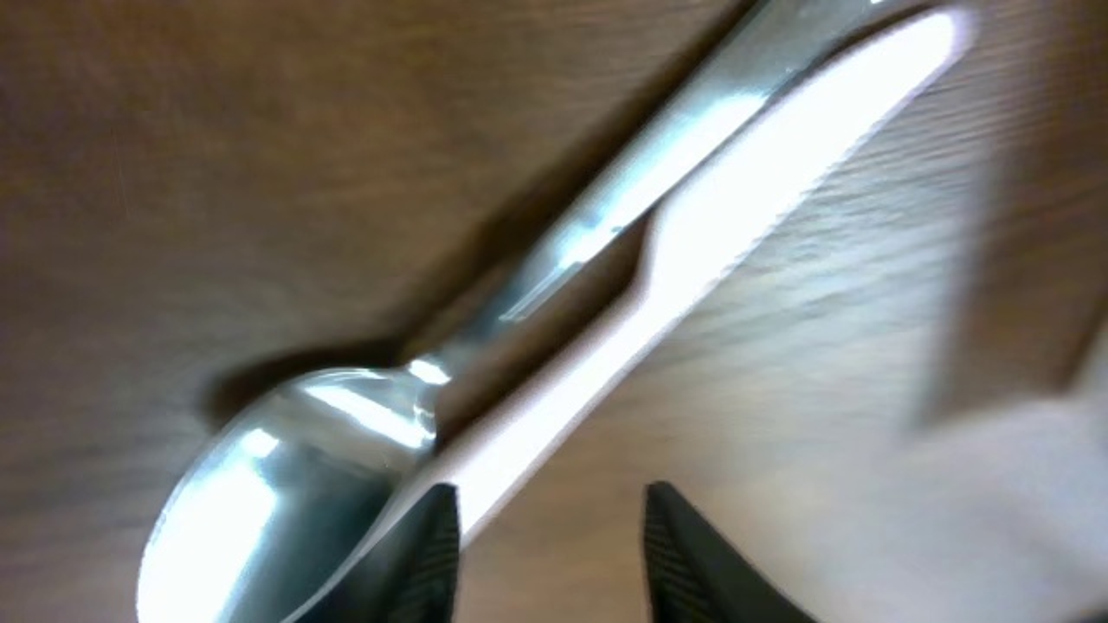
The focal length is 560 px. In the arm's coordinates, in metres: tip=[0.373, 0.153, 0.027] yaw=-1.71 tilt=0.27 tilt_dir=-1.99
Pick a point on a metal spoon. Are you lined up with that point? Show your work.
Metal spoon: pixel (270, 511)
Spot straight below the gripper: (507, 374)
Error right in the picture ≈ -0.050 m
Error up in the picture ≈ -0.011 m
Picture right, in the arm's axes = (cos(yaw), sin(yaw)) = (cos(-1.71), sin(-1.71)) = (-0.139, -0.990)
Picture up, in the arm's axes = (-sin(yaw), cos(yaw)) = (0.990, -0.139)
Move = error right × picture right + error up × picture up = -0.050 × (-0.139, -0.990) + (-0.011) × (0.990, -0.139) = (-0.004, 0.051) m
Goal = tip + move = (0.373, 0.153) + (-0.004, 0.051) = (0.369, 0.204) m
Length of the move = √((-0.004)² + 0.051²) = 0.051 m
Lined up (within 0.02 m)? 0.051 ≥ 0.02, so no
